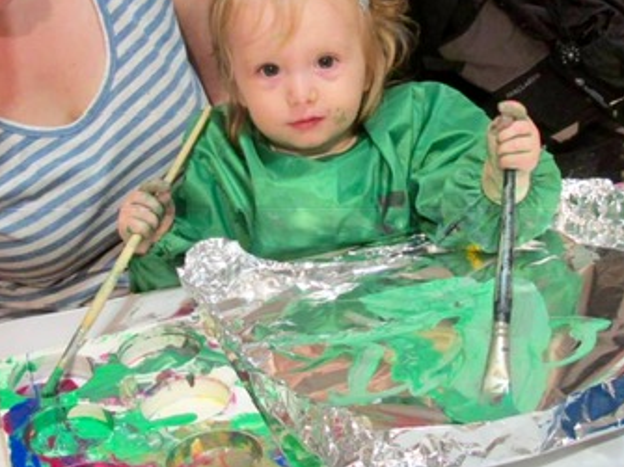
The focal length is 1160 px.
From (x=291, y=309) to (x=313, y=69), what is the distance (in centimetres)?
21

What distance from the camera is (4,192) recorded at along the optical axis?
39.1 inches

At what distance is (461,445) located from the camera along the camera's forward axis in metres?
0.62

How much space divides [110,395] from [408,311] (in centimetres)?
20

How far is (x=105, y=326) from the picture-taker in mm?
846

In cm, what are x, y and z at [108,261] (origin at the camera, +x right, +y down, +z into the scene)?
(-18, 3, 103)

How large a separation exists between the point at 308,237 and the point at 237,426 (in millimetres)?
261

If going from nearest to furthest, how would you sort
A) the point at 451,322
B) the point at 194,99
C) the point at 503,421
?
the point at 503,421, the point at 451,322, the point at 194,99

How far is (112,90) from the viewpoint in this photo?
1.03 m

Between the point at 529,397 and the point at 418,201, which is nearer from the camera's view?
the point at 529,397

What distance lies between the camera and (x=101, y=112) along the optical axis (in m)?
1.02

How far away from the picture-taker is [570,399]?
0.64 meters

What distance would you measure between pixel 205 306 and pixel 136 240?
89 mm

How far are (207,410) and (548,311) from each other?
0.74 ft

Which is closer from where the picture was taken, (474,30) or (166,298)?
(166,298)

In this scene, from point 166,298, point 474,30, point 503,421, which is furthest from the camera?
point 474,30

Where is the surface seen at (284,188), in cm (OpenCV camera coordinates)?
(-2, -4, 93)

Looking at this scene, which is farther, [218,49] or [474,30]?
[474,30]

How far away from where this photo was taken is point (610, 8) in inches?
67.9

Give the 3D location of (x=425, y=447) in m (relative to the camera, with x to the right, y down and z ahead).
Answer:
(0.06, 0.11, 0.62)

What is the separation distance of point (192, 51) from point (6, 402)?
19.2 inches

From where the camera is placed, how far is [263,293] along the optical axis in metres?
0.82

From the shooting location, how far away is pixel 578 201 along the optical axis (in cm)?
87
